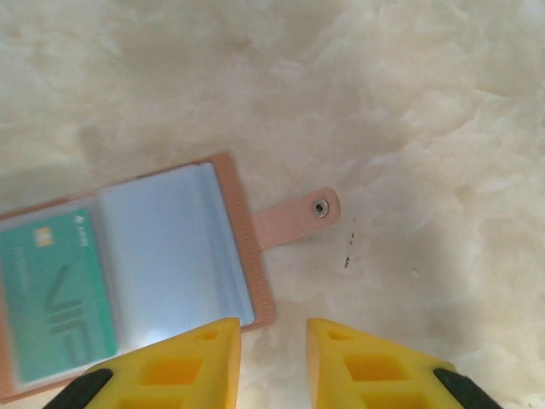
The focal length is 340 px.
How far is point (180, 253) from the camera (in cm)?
18.9
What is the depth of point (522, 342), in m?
0.188
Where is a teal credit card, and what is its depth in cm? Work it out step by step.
Pixel: (57, 306)
Opposite edges: (38, 222), (69, 369)
Size in the image = sqrt((69 - 38)^2 + (369 - 222)^2) = 150 px
Physical size: about 8.4 cm
Depth = focal length * physical size / size in the image = 340 * 8.4 / 150 = 19.0 cm
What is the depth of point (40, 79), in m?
0.216
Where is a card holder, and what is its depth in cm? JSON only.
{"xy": [157, 249], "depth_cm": 18.9}
